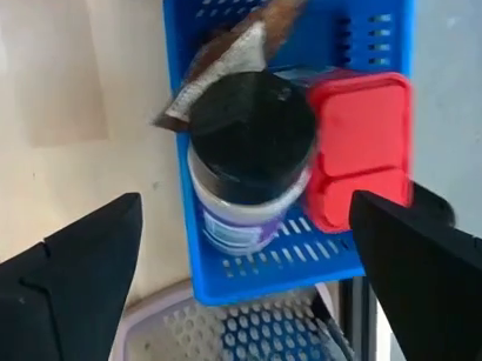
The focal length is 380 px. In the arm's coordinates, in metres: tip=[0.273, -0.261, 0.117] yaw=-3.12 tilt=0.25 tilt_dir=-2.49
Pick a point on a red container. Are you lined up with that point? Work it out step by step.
Red container: at (359, 149)
Spot straight below the gripper: (242, 194)
Offset right in the image: about 0.057 m
Offset up in the image: about 0.007 m
Image right, in the arm's axes = (cos(yaw), sin(yaw)) = (cos(-3.12), sin(-3.12)) = (-1.000, -0.022)
Image up, in the arm's axes = (-sin(yaw), cos(yaw)) = (0.022, -1.000)
Move = offset right * image right + offset up * image up = 0.057 * (-1.000, -0.022) + 0.007 * (0.022, -1.000) = (-0.057, -0.008) m
Goal = tip + move = (0.273, -0.261) + (-0.057, -0.008) = (0.216, -0.269) m
Distance to move = sqrt((-0.057)^2 + (-0.008)^2) = 0.058 m
Lined up (within 0.02 m)? 0.058 >= 0.02, so no
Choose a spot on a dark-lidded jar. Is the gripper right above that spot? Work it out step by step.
Dark-lidded jar: at (250, 138)
Spot straight below the gripper: (242, 194)
Offset right in the image: about 0.003 m
Offset up in the image: about 0.018 m
Image right, in the arm's axes = (cos(yaw), sin(yaw)) = (cos(-3.12), sin(-3.12)) = (-1.000, -0.022)
Image up, in the arm's axes = (-sin(yaw), cos(yaw)) = (0.022, -1.000)
Move = offset right * image right + offset up * image up = 0.003 * (-1.000, -0.022) + 0.018 * (0.022, -1.000) = (-0.003, -0.018) m
Goal = tip + move = (0.273, -0.261) + (-0.003, -0.018) = (0.270, -0.279) m
Distance to move = sqrt((-0.003)^2 + (-0.018)^2) = 0.018 m
Lined up (within 0.02 m)? 0.018 < 0.02, so yes
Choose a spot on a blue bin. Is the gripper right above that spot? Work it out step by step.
Blue bin: at (325, 41)
Spot straight below the gripper: (242, 194)
Offset right in the image: about 0.077 m
Offset up in the image: about 0.053 m
Image right, in the arm's axes = (cos(yaw), sin(yaw)) = (cos(-3.12), sin(-3.12)) = (-1.000, -0.022)
Image up, in the arm's axes = (-sin(yaw), cos(yaw)) = (0.022, -1.000)
Move = offset right * image right + offset up * image up = 0.077 * (-1.000, -0.022) + 0.053 * (0.022, -1.000) = (-0.076, -0.055) m
Goal = tip + move = (0.273, -0.261) + (-0.076, -0.055) = (0.197, -0.316) m
Distance to move = sqrt((-0.076)^2 + (-0.055)^2) = 0.094 m
Lined up (within 0.02 m)? 0.094 >= 0.02, so no
